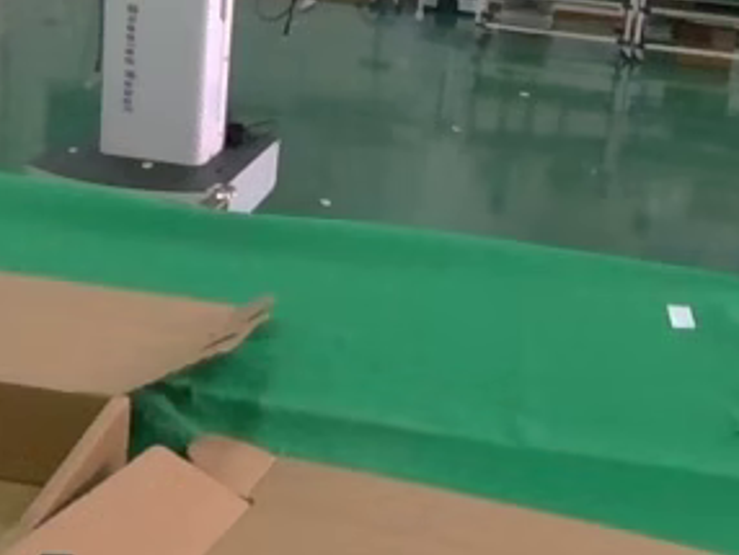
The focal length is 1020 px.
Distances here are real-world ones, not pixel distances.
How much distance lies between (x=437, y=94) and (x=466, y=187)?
1240mm

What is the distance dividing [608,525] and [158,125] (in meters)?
2.24

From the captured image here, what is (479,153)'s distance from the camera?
3918mm

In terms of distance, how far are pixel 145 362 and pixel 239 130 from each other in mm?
2456

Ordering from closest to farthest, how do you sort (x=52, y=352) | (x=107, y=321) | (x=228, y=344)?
(x=228, y=344) → (x=52, y=352) → (x=107, y=321)

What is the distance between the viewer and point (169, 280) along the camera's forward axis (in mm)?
715

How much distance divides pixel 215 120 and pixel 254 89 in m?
1.86

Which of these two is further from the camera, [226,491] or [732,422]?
[732,422]

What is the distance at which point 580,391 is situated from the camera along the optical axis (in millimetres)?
609

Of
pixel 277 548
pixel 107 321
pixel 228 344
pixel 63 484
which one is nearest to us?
pixel 63 484

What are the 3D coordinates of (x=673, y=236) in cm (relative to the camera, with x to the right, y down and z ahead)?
(97.8, -13.7, 328.3)

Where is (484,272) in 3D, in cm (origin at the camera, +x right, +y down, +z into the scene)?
(8.6, -0.5, 76.5)

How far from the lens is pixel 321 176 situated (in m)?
3.49

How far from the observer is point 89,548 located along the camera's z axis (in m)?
0.37

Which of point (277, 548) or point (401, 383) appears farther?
point (401, 383)

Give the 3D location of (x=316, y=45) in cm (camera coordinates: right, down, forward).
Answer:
(-29.1, -127.6, 545.8)

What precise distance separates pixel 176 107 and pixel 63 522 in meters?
2.26

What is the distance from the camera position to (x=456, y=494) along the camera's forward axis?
0.49 meters

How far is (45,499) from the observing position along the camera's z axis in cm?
37.7

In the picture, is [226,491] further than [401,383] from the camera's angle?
No

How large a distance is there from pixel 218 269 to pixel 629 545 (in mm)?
372

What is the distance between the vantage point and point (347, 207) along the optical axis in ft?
10.66

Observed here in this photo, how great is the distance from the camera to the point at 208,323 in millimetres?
639
